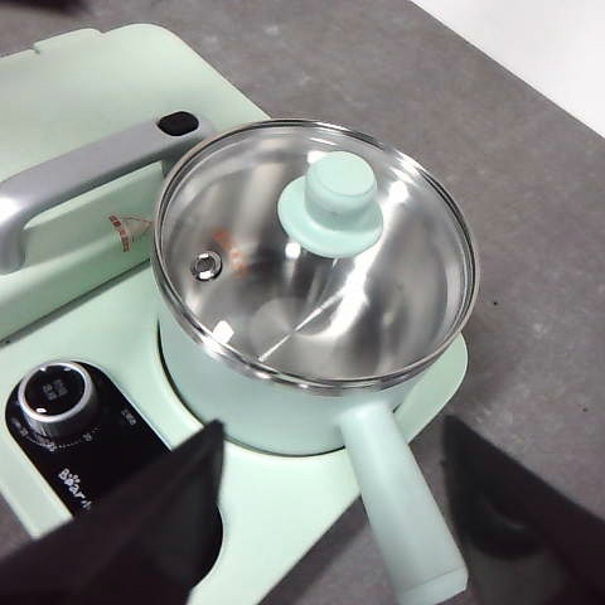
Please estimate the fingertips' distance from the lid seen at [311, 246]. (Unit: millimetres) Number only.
137
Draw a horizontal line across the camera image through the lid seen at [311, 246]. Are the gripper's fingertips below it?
yes
